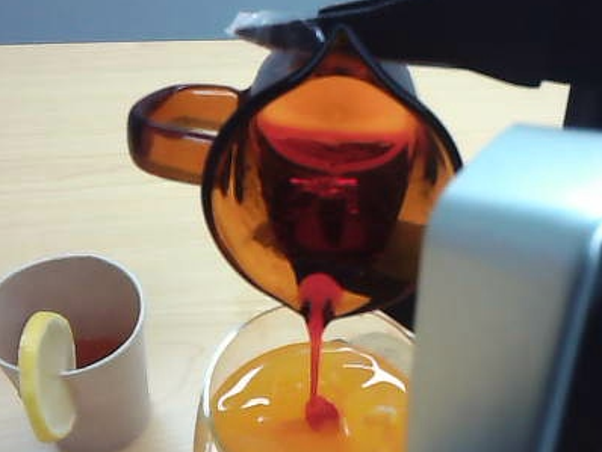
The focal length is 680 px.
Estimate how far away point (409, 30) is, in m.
0.142
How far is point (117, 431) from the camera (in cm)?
36.8
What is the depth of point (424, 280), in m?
0.084
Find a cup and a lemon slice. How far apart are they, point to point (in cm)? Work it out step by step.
Cup: pixel (83, 287), depth ≈ 36.4 cm
Lemon slice: pixel (46, 348), depth ≈ 29.4 cm
Difference in the image plane ≈ 3.1 cm
Depth difference = 36.4 − 29.4 = 7.0 cm
Straight-line distance = √(difference in the image plane² + depth difference²) = √(3.1² + 7.0²) = 7.7 cm
